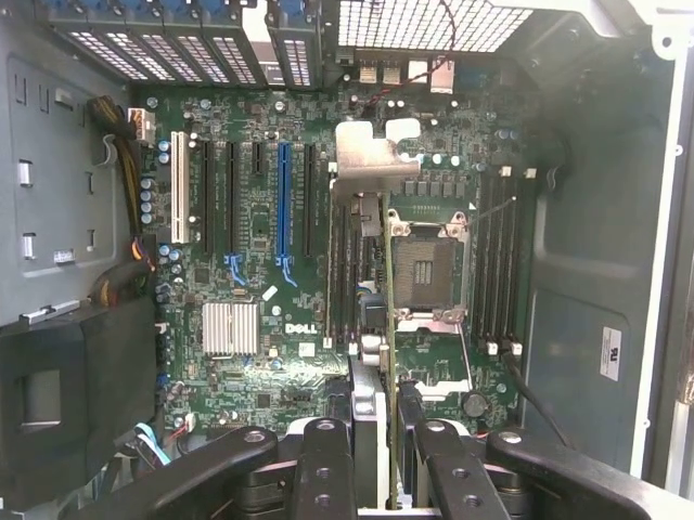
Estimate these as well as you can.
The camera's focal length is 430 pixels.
Distance of the surface at 412,312 from the lens? (in centimetres)
=> roughly 35.4 centimetres
Distance of the surface at 420,274 from the lens? (in centimetres)
=> roughly 35.3 centimetres
Distance of the surface at 355,100 from the lens? (in centimetres)
=> roughly 33.4 centimetres
Distance of the surface at 473,485 from the lens? (in centimetres)
=> roughly 8.0 centimetres
Distance of the surface at 476,74 from the lens? (in centimetres)
=> roughly 33.3 centimetres
Distance of the surface at 558,101 from the lens? (in centimetres)
=> roughly 31.3 centimetres
Between the surface at 355,100 and the surface at 412,312, how far is it? (in centimetres)
=> roughly 17.6 centimetres
